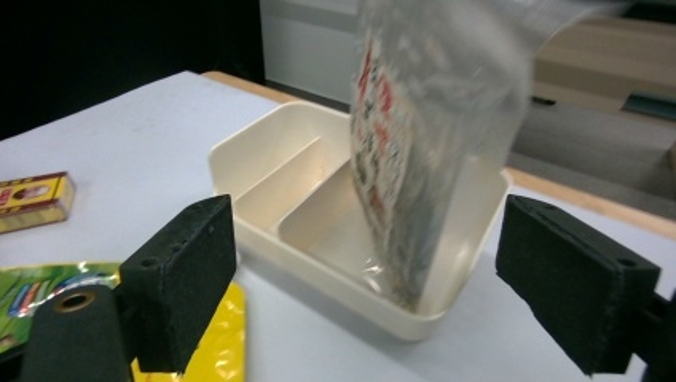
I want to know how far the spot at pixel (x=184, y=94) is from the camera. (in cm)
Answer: Roughly 57.8 cm from the viewpoint.
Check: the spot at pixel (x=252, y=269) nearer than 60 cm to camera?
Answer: Yes
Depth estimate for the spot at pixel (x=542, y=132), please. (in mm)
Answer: Maybe 1638 mm.
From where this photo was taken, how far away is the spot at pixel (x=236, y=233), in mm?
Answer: The camera is 312 mm from the spot at pixel (x=236, y=233).
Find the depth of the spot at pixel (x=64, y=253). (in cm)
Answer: About 32.4 cm.
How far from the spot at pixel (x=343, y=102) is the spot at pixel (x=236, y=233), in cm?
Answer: 145.9 cm
